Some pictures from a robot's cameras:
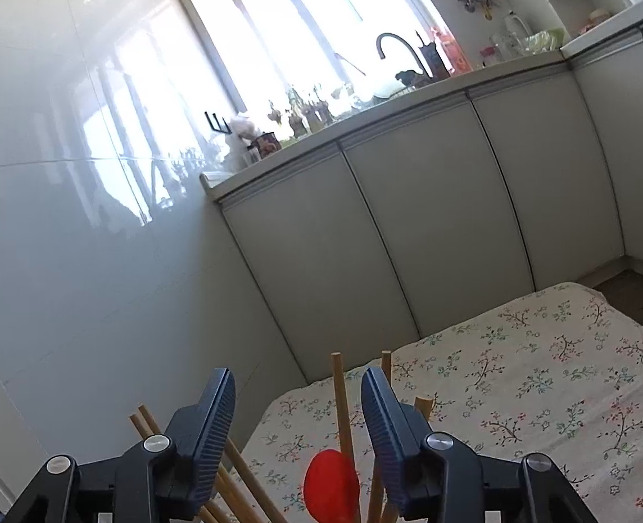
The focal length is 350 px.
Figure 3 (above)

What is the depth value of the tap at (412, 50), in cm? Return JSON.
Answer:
{"value_cm": 117.8}
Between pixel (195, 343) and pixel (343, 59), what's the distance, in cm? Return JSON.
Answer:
{"value_cm": 144.3}
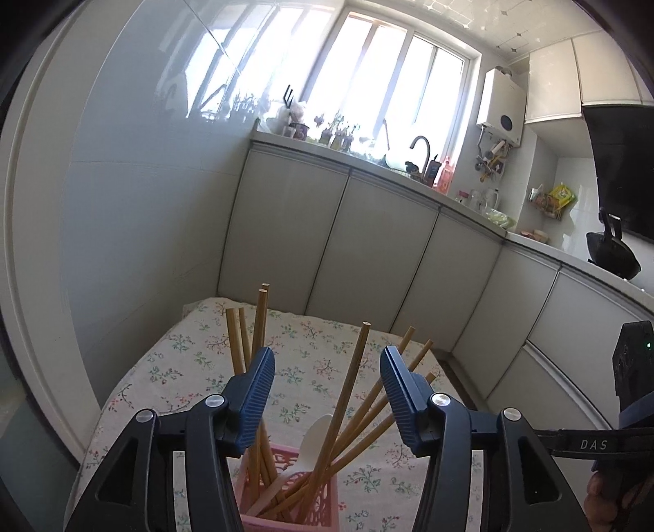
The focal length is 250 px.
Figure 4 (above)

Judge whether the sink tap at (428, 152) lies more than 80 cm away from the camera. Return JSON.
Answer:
{"value": true}
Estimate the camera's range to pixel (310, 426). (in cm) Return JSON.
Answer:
{"value_cm": 32.7}
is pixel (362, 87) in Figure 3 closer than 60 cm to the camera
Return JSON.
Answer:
{"value": false}
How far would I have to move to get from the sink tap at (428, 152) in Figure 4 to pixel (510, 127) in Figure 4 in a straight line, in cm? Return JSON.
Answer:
{"value_cm": 75.0}
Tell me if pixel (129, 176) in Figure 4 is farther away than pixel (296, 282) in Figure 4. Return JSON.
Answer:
{"value": false}
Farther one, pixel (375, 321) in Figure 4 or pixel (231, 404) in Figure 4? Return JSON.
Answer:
{"value": "pixel (375, 321) in Figure 4"}
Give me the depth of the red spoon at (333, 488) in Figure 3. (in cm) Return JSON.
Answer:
{"value_cm": 13.0}
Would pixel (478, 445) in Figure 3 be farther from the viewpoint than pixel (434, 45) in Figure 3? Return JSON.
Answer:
{"value": false}
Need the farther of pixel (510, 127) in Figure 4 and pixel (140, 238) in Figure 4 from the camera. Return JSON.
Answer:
{"value": "pixel (510, 127) in Figure 4"}
